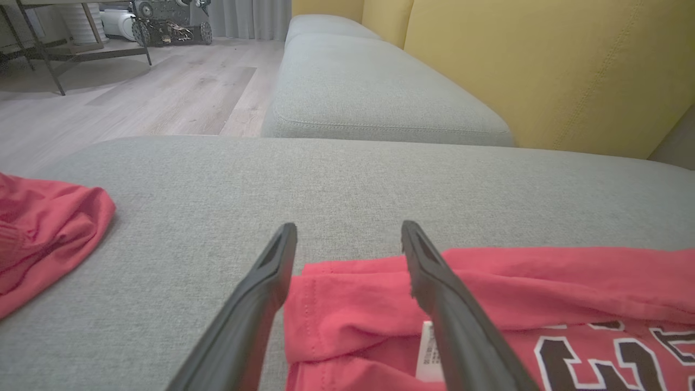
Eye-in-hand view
Seen from the camera, the surface at (612, 18) lies at a depth of 43 centimetres.
Seen from the camera, the surface at (244, 69) lies at a depth of 199 centimetres.
Seen from the camera, the surface at (82, 212) lies at a depth of 19 centimetres.
Seen from the camera, the surface at (504, 68) lies at a depth of 67 centimetres.
Seen from the camera, the surface at (286, 254) lies at a depth of 9 centimetres.
